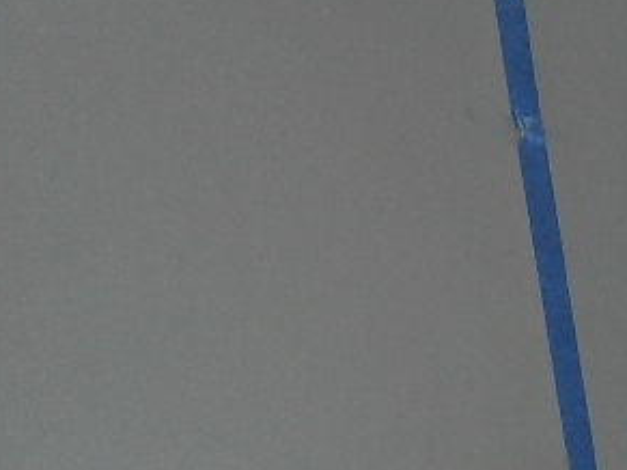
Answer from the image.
What distance separates the surface at (x=225, y=358) from the camera?

0.359 meters

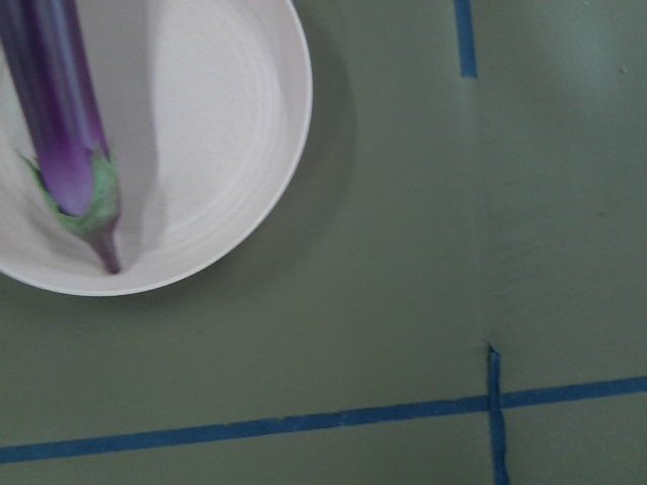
What distance separates the surface at (x=334, y=156) from the camera?

0.293 meters

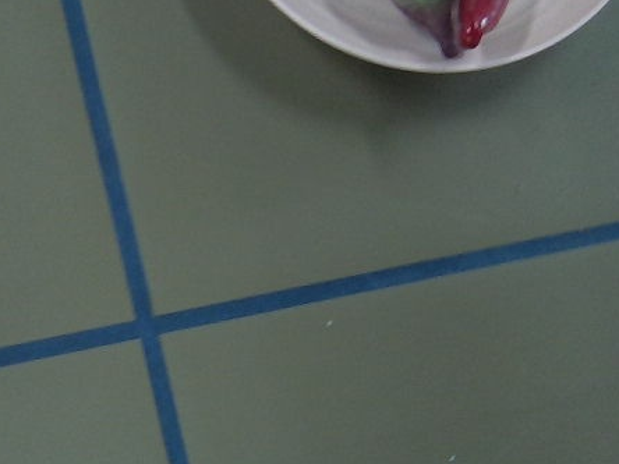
What distance separates the surface at (x=385, y=424) from the camera?

0.338 meters

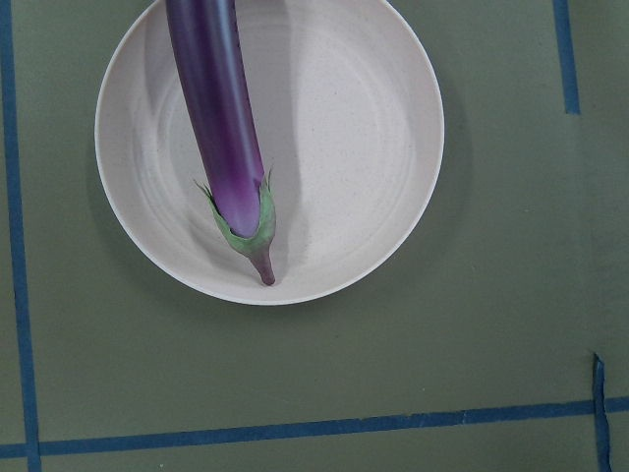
What distance separates the surface at (x=193, y=43) from the camera?

0.271 meters

